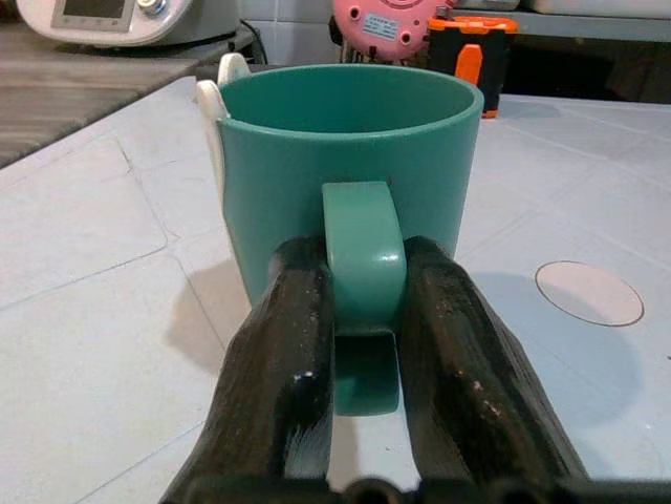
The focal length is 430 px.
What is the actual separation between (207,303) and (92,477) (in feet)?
0.255

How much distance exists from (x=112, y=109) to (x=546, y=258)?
40.4 cm

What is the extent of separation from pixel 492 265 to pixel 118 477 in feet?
0.609

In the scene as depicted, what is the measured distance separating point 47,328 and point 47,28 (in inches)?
23.93

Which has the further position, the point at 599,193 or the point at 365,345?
the point at 599,193

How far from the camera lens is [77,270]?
0.676 ft

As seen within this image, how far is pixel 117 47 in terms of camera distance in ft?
1.991

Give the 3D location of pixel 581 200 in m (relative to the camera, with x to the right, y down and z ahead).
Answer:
(0.170, -0.031, 0.291)

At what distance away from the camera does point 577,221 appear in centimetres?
26.7

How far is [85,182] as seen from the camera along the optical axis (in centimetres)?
28.5

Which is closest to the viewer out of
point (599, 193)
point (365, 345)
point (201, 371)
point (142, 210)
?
point (365, 345)

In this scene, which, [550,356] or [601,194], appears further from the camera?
[601,194]

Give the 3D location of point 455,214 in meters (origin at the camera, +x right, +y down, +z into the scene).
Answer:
(0.037, -0.009, 0.127)

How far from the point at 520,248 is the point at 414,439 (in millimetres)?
190

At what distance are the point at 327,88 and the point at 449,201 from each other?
75mm

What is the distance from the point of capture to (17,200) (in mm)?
261

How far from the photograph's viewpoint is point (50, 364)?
0.523 feet

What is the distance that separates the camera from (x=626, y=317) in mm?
194

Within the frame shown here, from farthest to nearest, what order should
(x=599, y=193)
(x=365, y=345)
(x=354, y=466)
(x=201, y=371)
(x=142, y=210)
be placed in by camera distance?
(x=599, y=193), (x=142, y=210), (x=201, y=371), (x=354, y=466), (x=365, y=345)

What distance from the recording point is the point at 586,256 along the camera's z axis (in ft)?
0.766

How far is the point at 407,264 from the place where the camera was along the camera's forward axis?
0.080 meters

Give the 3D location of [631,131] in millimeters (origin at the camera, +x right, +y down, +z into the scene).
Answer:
(295, -112, 418)
